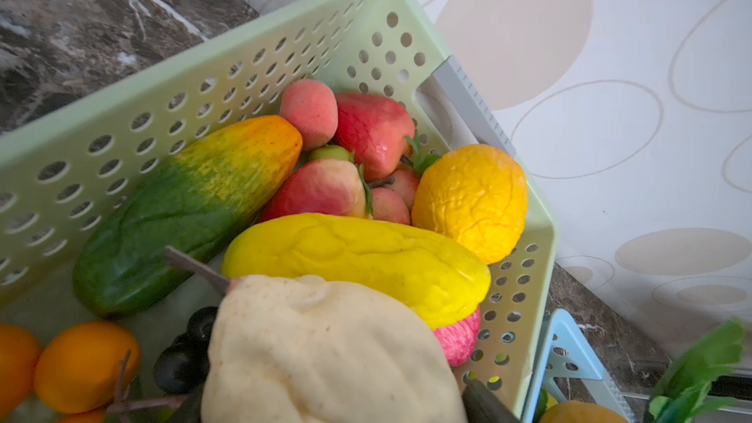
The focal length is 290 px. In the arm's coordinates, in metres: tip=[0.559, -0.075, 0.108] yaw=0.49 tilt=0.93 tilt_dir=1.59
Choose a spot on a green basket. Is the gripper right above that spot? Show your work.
Green basket: pixel (16, 201)
Spot straight below the gripper: (336, 402)
Error right in the image ≈ -0.093 m
Error up in the image ≈ 0.054 m
Image right, in the arm's axes = (cos(yaw), sin(yaw)) = (cos(0.49), sin(0.49)) = (0.882, 0.471)
Image up, in the arm's axes = (-sin(yaw), cos(yaw)) = (-0.471, 0.882)
Move = error right * image right + error up * image up = -0.093 * (0.882, 0.471) + 0.054 * (-0.471, 0.882) = (-0.107, 0.004) m
New position = tip + move = (0.559, -0.075) + (-0.107, 0.004) = (0.452, -0.071) m
Length of the move = sqrt((-0.107)^2 + 0.004^2) = 0.107 m
Lined up (within 0.02 m)? 0.107 >= 0.02, so no
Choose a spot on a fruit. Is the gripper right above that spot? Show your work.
Fruit: pixel (207, 190)
Spot straight below the gripper: (336, 402)
Error right in the image ≈ -0.042 m
Error up in the image ≈ 0.077 m
Image right, in the arm's axes = (cos(yaw), sin(yaw)) = (cos(0.49), sin(0.49)) = (0.882, 0.471)
Image up, in the arm's axes = (-sin(yaw), cos(yaw)) = (-0.471, 0.882)
Move = error right * image right + error up * image up = -0.042 * (0.882, 0.471) + 0.077 * (-0.471, 0.882) = (-0.073, 0.048) m
New position = tip + move = (0.559, -0.075) + (-0.073, 0.048) = (0.486, -0.027) m
Length of the move = sqrt((-0.073)^2 + 0.048^2) = 0.087 m
Lined up (within 0.02 m)? 0.087 >= 0.02, so no
